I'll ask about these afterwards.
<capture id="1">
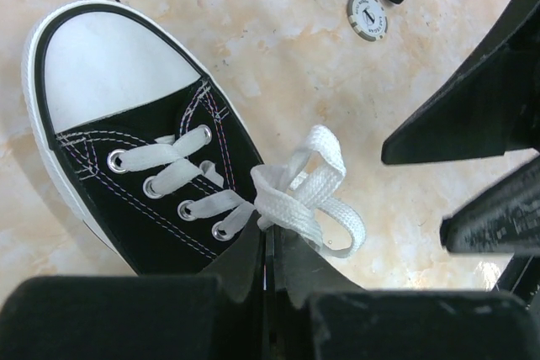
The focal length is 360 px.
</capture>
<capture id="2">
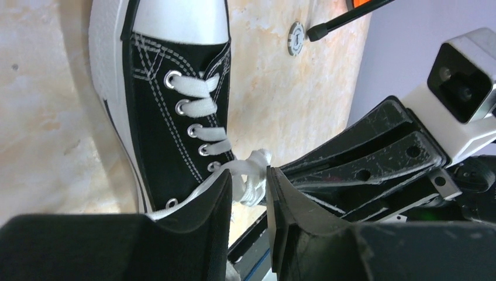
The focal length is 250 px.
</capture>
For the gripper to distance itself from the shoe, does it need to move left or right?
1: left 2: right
2
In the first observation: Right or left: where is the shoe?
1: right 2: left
2
